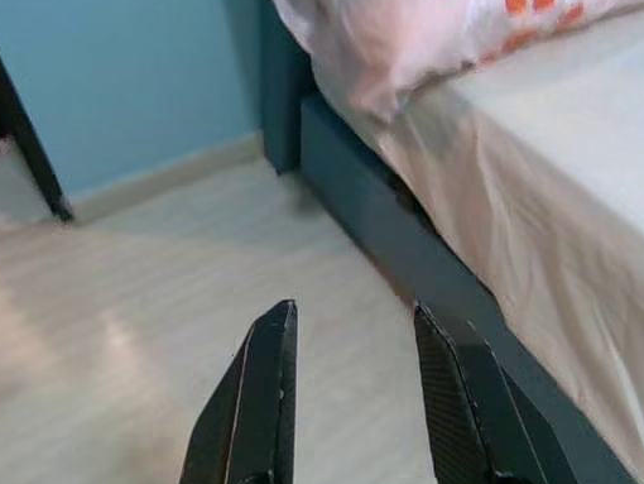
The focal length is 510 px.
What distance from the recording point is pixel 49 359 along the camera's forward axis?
86.9cm

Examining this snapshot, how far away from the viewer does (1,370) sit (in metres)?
0.86

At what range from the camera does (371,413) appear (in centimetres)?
83.1

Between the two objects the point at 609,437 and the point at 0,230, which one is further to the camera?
the point at 0,230

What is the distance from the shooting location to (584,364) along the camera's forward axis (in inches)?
23.01

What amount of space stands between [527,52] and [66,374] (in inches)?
33.81

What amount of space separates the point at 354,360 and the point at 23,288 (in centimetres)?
63.4

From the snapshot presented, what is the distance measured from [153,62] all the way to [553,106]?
25.65 inches

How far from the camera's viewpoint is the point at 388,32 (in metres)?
0.59

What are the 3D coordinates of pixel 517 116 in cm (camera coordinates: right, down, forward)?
(22.7, -14.6, 60.1)

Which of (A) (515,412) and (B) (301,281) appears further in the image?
(B) (301,281)

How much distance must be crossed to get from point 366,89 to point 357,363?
0.46 meters

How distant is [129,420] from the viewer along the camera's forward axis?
2.637 feet

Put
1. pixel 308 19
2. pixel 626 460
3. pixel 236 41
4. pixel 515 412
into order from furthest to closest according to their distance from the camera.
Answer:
1. pixel 236 41
2. pixel 308 19
3. pixel 626 460
4. pixel 515 412

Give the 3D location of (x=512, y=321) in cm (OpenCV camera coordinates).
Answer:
(24.3, 10.2, 65.6)

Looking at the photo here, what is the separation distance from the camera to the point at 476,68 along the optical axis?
0.65 meters

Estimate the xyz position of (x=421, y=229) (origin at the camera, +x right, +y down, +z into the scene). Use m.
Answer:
(0.151, -0.019, 0.786)

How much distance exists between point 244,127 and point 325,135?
0.846 feet

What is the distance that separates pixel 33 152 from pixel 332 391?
668 mm

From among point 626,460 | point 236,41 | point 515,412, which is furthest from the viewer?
point 236,41

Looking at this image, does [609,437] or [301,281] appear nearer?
[609,437]

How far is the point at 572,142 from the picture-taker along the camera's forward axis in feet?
1.90

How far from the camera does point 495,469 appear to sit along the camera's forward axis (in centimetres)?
6.6
